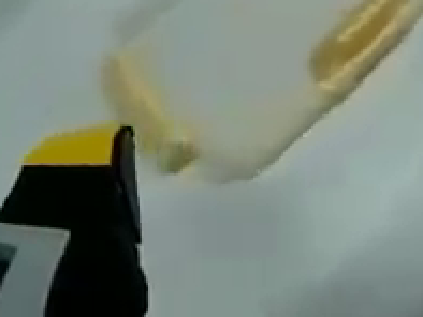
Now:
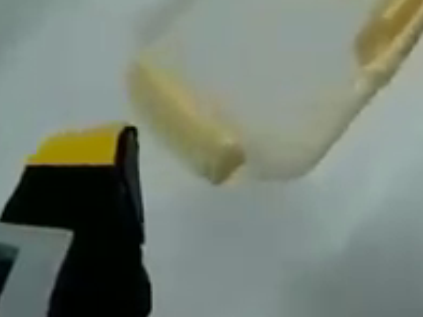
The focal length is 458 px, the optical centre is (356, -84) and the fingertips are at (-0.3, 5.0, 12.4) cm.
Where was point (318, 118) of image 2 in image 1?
[273, 126]
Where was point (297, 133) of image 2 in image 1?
[250, 138]
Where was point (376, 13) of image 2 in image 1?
[332, 36]
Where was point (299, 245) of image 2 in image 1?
[240, 242]
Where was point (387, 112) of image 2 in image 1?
[341, 128]
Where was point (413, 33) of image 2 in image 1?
[371, 57]
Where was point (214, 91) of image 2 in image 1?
[179, 91]
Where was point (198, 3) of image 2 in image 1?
[177, 7]
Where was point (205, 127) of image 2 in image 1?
[165, 123]
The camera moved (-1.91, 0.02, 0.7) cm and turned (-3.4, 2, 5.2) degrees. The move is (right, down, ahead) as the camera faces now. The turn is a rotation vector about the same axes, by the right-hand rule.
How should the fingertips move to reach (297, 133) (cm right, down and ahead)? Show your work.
Same point in image 1: (250, 138)
Lens distortion: too large to triangulate
Depth ~ 17.2 cm
Right of the camera ~ -2.4 cm
Down from the camera ~ 9.0 cm
From the fingertips = (right, down, depth) - fingertips = (-2.4, 9.0, 17.2) - (-0.3, 5.0, 12.4) = (-2.1, 4.0, 4.8) cm
Would closing now pinch that exact spot? no
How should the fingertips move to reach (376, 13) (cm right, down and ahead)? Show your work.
Same point in image 1: (332, 36)
Lens distortion: small
Without the rotation = (332, 36) rotated by (3.4, -2, -5.2) degrees = (326, 10)
Shift in x = 326 - 376 = -50 px
Pixels from centre = 326 - 356 = -30 px
Depth = (focal length * move right - pixels from centre * move ahead) / shift = (458 * (-1.91) - (-30) * 0.7) / (-50) = (-874.78 - (-21)) / (-50) = -853.78 / (-50) = 17.1 cm
Right of the camera = (x - centre x) * depth / focal length = (376 - 356) * 17.1 / 458 = 0.7 cm
Down from the camera = (y - centre y) * depth / focal length = (13 - (-84)) * 17.1 / 458 = 3.6 cm
From the fingertips = (right, down, depth) - fingertips = (0.7, 3.6, 17.1) - (-0.3, 5.0, 12.4) = (1.0, -1.4, 4.7) cm
Would closing now pinch that exact spot? no
